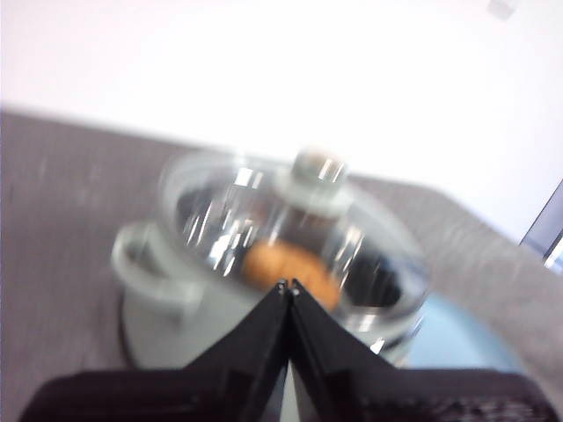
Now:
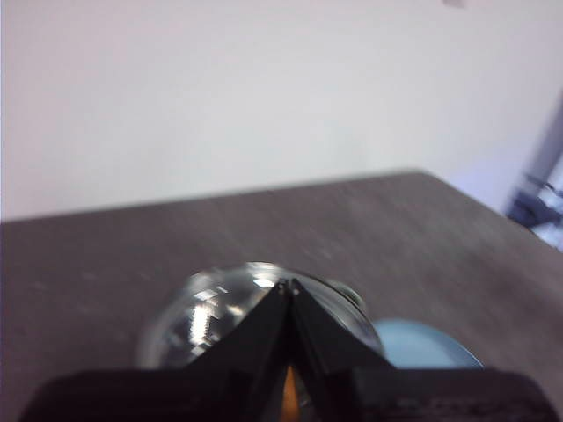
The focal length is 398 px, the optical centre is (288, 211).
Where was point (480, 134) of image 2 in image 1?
[498, 173]
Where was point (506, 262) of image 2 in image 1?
[522, 277]
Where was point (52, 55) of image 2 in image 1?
out of view
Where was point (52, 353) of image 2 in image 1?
[41, 222]
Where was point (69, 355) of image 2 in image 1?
[60, 228]
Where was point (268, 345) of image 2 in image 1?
on the gripper
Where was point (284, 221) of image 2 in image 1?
hidden
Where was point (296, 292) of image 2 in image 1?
on the gripper
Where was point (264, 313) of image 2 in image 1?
on the gripper
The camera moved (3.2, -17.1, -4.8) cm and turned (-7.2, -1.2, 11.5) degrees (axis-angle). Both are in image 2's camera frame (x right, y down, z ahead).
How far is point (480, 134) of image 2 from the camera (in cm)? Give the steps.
In image 1: (498, 173)
Lens distortion: small
Corrected for the turn = (498, 173) rotated by (7.2, 1.2, -11.5) degrees = (497, 77)
Parallax in y = 77 − 134 = -57 px
Pixels from centre = 77 − 211 = -134 px
Depth = (focal length × move down − pixels from centre × move ahead) / parallax = (398 × (-17.1) − (-134) × (-4.8)) / (-57) = (-6805.8 − 643.2) / (-57) = -7449 / (-57) = 130.7 cm
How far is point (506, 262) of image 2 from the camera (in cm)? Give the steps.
In image 1: (522, 277)
Lens distortion: small
Corrected for the turn = (522, 277) rotated by (7.2, 1.2, -11.5) degrees = (536, 178)
Parallax in y = 178 − 262 = -84 px
Pixels from centre = 178 − 211 = -33 px
Depth = (focal length × move down − pixels from centre × move ahead) / parallax = (398 × (-17.1) − (-33) × (-4.8)) / (-84) = (-6805.8 − 158.4) / (-84) = -6964.2 / (-84) = 82.9 cm
